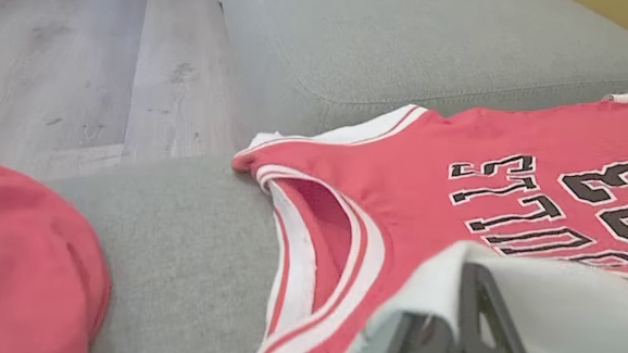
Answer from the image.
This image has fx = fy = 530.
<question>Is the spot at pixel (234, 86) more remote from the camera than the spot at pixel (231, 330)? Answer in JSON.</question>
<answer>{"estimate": true}</answer>
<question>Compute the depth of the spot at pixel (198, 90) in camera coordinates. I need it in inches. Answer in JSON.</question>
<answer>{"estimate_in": 58}</answer>
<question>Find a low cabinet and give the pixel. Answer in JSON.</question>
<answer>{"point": null}</answer>
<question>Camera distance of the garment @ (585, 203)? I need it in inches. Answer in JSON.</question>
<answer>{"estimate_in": 12}</answer>
